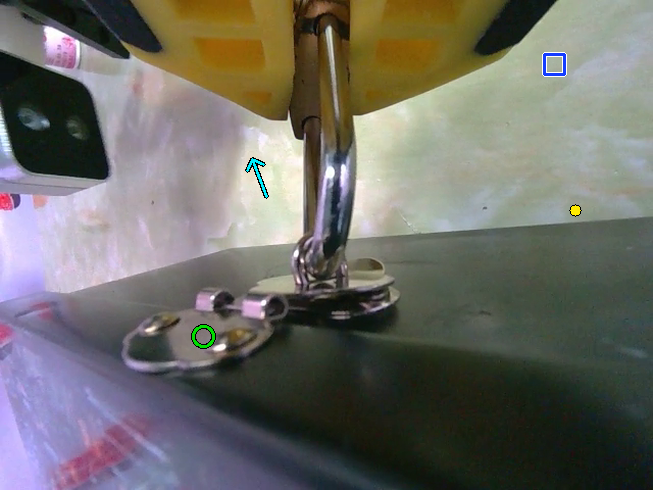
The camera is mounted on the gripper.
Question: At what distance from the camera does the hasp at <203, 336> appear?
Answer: ~56 mm.

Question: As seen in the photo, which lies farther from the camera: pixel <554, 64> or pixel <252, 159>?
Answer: Pixel <252, 159>.

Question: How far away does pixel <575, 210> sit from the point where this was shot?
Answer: ~98 mm.

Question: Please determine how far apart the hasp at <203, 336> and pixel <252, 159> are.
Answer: ~138 mm.

